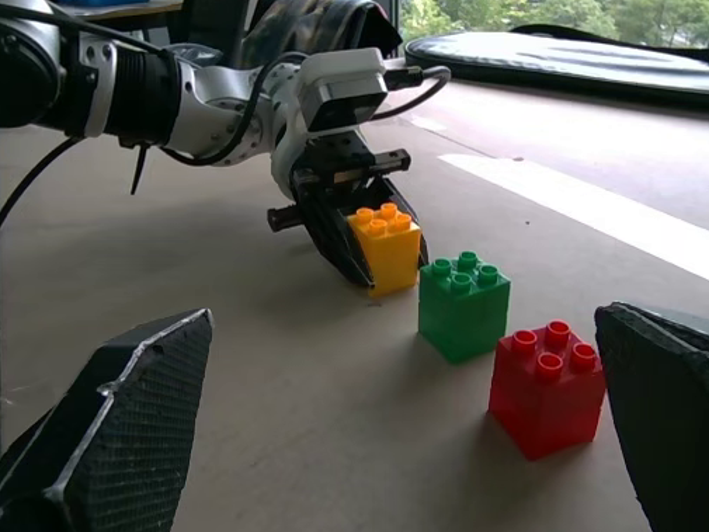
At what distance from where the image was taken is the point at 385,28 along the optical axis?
956mm

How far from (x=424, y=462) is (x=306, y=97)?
0.713ft

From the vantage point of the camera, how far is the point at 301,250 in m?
0.366

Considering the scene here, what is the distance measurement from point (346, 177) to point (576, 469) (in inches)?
8.12

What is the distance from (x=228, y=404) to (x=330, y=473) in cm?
6.1

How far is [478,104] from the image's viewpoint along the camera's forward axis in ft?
2.134

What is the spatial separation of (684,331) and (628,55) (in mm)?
793

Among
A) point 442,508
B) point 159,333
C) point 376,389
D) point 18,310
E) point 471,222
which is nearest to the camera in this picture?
point 159,333

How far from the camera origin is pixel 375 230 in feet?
1.006

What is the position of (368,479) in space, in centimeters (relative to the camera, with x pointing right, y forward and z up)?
(0.5, 21.2, -8.2)

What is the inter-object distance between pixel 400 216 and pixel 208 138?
0.508 feet

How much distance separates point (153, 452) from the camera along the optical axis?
0.075 meters

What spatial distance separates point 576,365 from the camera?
201mm

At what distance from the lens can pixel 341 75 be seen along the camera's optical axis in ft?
1.050

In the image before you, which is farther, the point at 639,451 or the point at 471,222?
the point at 471,222

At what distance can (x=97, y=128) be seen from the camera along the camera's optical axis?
0.340 metres

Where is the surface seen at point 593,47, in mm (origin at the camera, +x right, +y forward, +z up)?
(344, 786, 316)

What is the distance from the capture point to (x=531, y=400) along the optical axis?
0.203m

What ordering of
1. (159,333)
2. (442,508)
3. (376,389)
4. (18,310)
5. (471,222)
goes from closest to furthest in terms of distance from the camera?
(159,333)
(442,508)
(376,389)
(18,310)
(471,222)

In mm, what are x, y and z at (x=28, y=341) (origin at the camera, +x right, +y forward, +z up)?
(-175, 296, -41)

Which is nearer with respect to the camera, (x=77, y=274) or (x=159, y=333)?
(x=159, y=333)

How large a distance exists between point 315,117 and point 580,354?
205 millimetres

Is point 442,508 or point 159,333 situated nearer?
point 159,333
